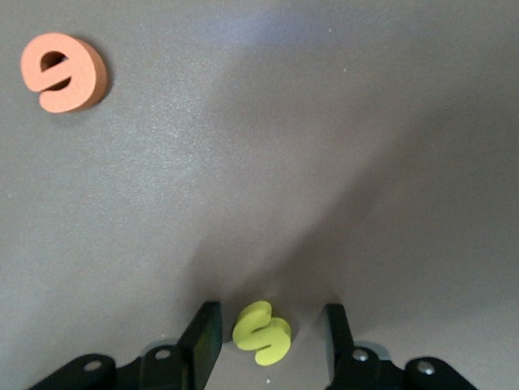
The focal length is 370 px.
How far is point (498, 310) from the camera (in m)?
0.15
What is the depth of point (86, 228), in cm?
14.7
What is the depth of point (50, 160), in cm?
14.2
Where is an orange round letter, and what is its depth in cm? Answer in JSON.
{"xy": [63, 73], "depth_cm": 12.7}
